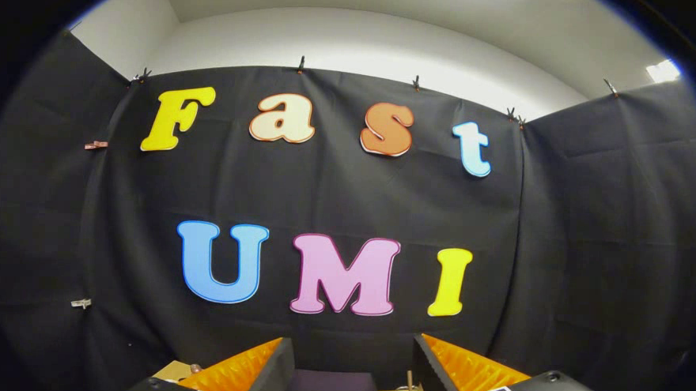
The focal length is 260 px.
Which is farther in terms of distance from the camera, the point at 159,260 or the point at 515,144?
the point at 515,144

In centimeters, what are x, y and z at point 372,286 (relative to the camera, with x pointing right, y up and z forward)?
(7.9, -33.3, 76.7)

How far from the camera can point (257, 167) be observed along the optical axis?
78.2 cm

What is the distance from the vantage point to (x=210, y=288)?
0.697m

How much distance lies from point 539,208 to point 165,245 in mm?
1459

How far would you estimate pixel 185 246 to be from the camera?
2.327 ft

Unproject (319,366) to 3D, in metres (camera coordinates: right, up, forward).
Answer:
(-0.110, -0.683, 0.693)

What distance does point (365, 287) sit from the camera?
2.506 ft

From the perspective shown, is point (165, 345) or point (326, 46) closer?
point (165, 345)

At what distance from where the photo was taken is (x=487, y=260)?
2.776 feet

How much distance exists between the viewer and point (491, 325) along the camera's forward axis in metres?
0.806

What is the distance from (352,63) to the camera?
95.0 cm

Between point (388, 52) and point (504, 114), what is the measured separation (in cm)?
63.1

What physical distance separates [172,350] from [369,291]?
33.16 inches

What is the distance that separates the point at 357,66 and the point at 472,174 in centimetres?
68.9

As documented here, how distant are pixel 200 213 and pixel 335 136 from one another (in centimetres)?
53.3

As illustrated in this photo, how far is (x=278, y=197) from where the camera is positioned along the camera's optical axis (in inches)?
30.61

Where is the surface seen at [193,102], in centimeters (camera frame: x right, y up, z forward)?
(-59.3, 43.3, 78.5)

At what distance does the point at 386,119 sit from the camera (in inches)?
34.22

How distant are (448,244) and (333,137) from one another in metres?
0.573
